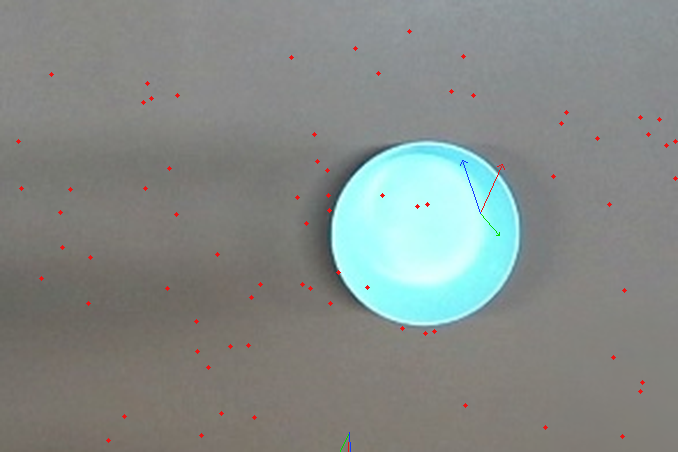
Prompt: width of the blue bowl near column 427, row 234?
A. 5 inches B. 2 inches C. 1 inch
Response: A

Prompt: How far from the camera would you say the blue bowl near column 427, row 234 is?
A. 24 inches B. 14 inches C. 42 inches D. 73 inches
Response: A

